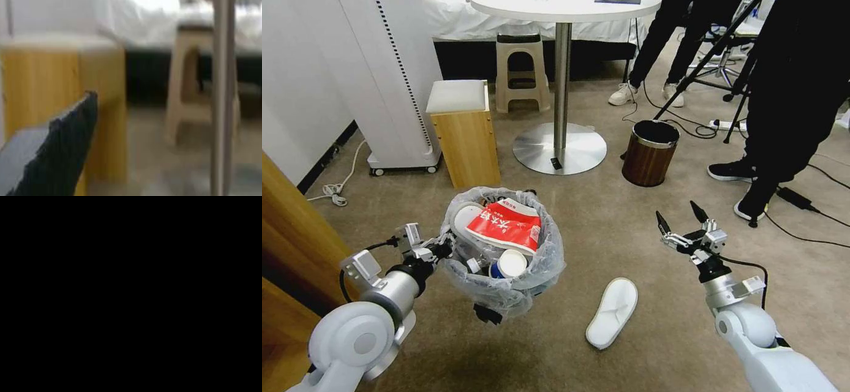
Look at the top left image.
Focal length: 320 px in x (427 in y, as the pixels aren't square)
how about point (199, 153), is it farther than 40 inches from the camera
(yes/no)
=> Yes.
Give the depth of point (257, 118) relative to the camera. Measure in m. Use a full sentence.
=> Point (257, 118) lies at roughly 2.011 meters from the camera.
